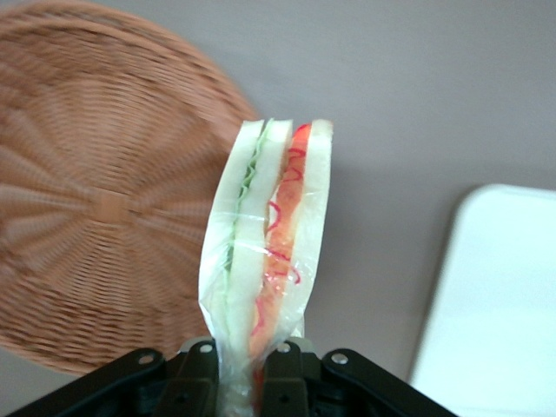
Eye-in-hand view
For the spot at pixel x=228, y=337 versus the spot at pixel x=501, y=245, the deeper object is the spot at pixel x=501, y=245.
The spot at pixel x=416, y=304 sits 33.6 cm from the camera.
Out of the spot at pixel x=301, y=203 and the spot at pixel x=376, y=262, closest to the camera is the spot at pixel x=301, y=203.
